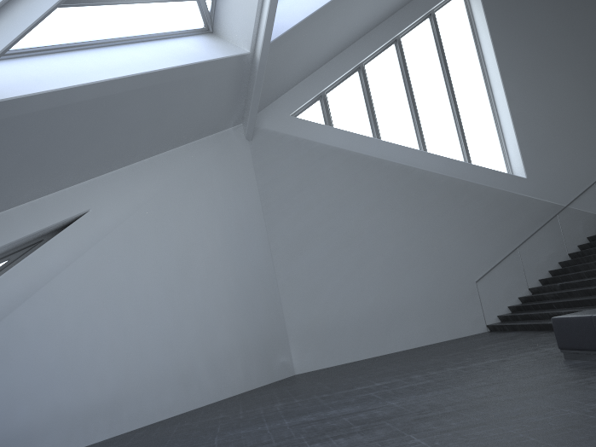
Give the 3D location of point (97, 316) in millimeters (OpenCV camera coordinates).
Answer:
(-3179, 1482, 11867)

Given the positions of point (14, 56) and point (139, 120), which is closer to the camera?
point (14, 56)

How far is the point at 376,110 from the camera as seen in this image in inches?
792

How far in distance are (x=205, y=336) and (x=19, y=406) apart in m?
4.78

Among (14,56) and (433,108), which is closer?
(14,56)

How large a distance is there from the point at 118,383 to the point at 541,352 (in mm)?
6587

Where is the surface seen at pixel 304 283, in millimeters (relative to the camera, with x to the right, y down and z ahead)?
(154, 1408, 17788)

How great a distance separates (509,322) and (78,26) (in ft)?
40.3

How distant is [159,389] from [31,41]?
6059mm

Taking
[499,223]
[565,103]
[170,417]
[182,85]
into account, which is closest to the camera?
[170,417]

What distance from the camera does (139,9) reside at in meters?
13.5

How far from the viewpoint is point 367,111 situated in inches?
786

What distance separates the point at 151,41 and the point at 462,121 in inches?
393

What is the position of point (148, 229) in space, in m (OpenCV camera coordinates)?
(-2.71, 0.10, 13.62)

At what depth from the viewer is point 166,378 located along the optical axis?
42.9ft

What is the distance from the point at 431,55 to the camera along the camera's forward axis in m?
21.1

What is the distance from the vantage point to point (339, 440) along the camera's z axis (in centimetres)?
731

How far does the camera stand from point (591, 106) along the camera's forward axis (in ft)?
71.9

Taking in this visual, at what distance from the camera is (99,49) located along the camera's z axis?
12.8 meters

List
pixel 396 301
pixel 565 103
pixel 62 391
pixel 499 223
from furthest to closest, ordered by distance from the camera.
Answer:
pixel 565 103
pixel 499 223
pixel 396 301
pixel 62 391

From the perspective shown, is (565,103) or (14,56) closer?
(14,56)

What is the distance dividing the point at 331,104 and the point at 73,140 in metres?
9.24

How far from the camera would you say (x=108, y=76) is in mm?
11847
